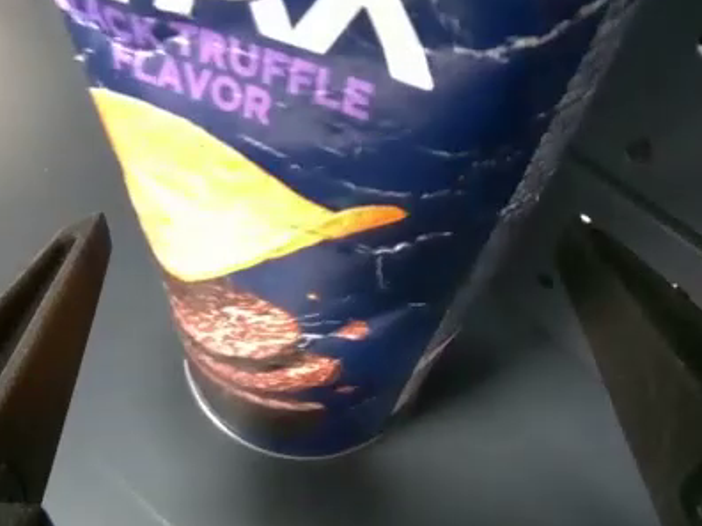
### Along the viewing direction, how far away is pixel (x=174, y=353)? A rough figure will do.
0.17 meters

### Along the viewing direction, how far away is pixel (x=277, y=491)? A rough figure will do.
0.16 meters

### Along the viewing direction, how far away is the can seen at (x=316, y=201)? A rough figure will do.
0.07 meters

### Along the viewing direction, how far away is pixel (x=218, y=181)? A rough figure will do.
0.07 meters

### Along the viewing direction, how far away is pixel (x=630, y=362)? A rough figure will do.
0.10 meters

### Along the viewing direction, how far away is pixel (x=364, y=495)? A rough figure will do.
0.16 meters

